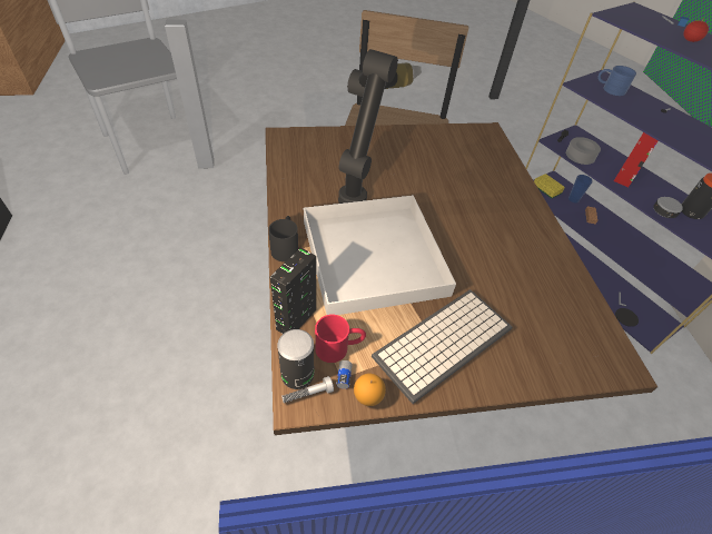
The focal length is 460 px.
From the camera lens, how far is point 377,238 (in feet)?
3.939

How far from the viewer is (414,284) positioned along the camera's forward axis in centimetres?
110.9

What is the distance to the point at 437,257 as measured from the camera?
1137 millimetres

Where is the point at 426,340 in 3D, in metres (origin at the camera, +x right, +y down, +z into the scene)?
(0.151, 0.158, 0.993)

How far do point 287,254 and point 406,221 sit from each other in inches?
13.44

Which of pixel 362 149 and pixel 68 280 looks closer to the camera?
pixel 362 149

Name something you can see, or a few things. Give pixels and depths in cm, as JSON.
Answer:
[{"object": "tray", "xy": [375, 255], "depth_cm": 116.2}, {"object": "mug", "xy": [283, 245], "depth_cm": 108.7}, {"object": "bolt", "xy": [310, 391], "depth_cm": 89.5}, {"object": "keyboard", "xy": [441, 345], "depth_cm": 98.6}]

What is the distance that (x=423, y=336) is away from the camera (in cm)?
99.8

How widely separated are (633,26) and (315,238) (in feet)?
4.180

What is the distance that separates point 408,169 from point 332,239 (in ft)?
1.258

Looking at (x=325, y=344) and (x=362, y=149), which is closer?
(x=325, y=344)

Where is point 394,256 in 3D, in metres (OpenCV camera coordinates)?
(0.096, -0.026, 1.164)

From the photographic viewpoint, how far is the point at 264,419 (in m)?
1.596

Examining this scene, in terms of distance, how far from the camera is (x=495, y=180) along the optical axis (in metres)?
1.397

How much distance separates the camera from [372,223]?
1237 mm

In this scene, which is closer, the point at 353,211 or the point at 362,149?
the point at 362,149

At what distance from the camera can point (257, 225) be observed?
2207mm

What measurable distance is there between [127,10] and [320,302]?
2054 mm
